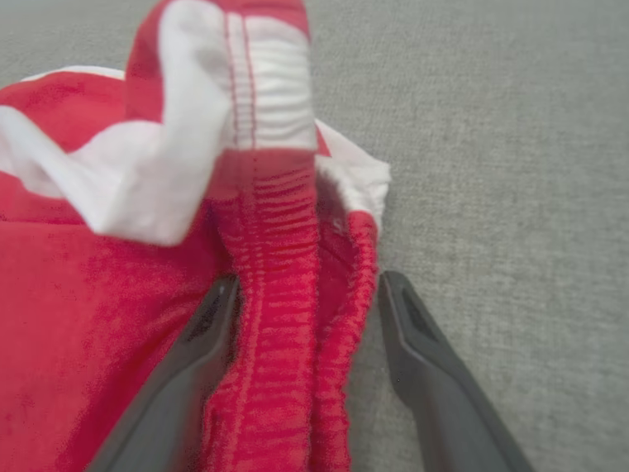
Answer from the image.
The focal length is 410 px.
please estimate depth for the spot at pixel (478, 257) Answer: 9.7 centimetres
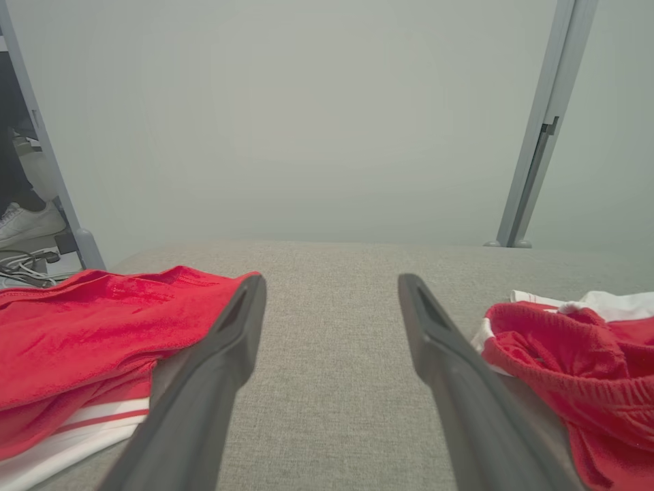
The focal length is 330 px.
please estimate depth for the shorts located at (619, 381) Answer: 15.7 centimetres
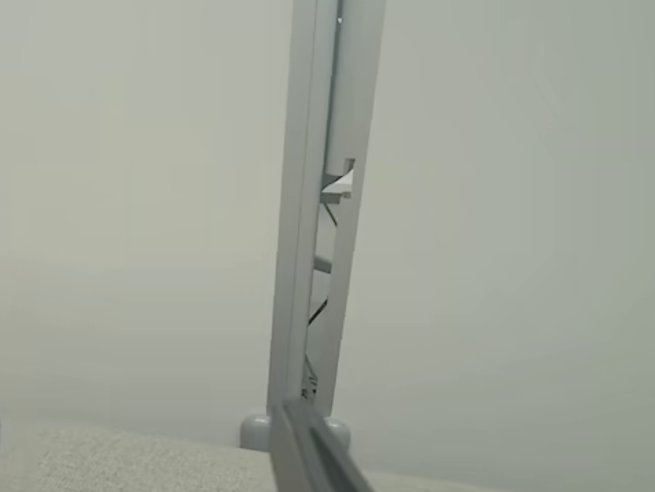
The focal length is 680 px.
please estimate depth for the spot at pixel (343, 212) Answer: 66.7 centimetres
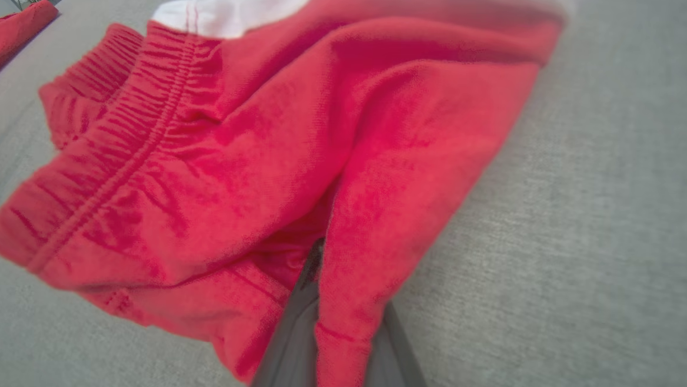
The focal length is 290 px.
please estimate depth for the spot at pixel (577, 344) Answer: 7.2 centimetres
